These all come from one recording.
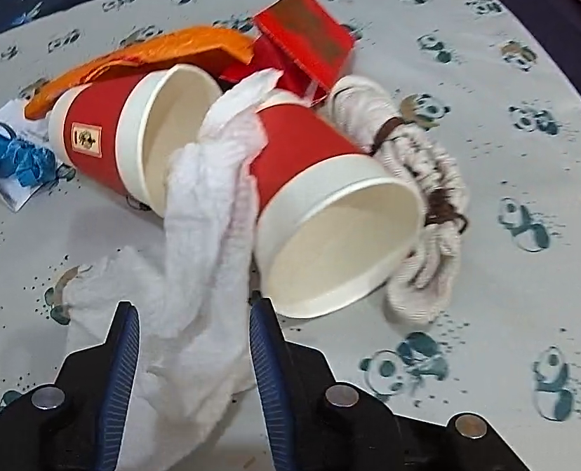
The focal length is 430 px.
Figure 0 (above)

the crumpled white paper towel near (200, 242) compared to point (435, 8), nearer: The crumpled white paper towel near (200, 242)
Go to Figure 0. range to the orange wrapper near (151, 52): 20.8 centimeters
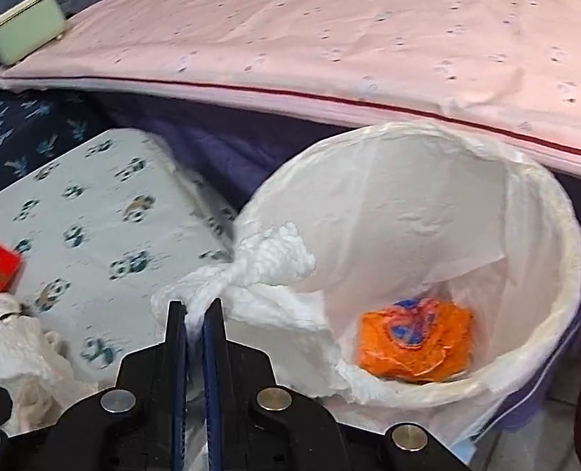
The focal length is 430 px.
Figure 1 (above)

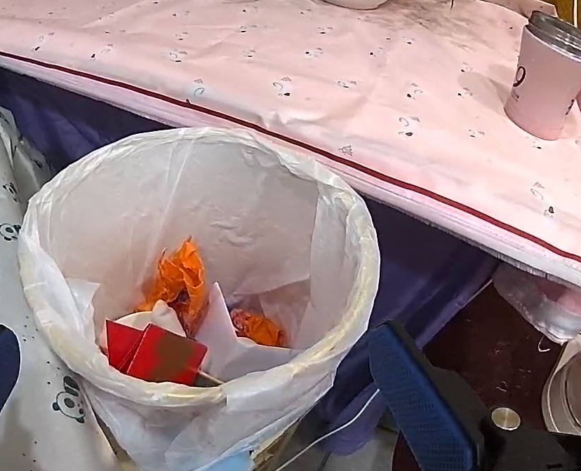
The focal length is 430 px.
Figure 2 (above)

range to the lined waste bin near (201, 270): 37.6 centimeters
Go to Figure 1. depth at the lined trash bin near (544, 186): 29.1 centimeters
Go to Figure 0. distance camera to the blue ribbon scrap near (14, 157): 21.9 centimeters
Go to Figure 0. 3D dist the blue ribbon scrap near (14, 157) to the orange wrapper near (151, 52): 10.6 centimeters
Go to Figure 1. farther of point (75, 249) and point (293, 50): Point (293, 50)
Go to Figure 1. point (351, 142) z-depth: 37.7 centimeters
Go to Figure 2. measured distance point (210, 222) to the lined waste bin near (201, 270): 7.1 centimeters
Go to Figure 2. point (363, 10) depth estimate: 63.1 centimeters
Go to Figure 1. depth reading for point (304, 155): 36.6 centimeters
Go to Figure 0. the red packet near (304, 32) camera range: 22.3 centimeters
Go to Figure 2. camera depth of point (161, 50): 43.3 centimeters
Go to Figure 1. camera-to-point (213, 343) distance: 10.1 centimeters
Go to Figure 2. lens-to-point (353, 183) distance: 34.9 centimeters
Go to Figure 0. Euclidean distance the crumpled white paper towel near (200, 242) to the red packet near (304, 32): 14.1 centimeters
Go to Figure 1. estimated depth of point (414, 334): 46.3 centimeters
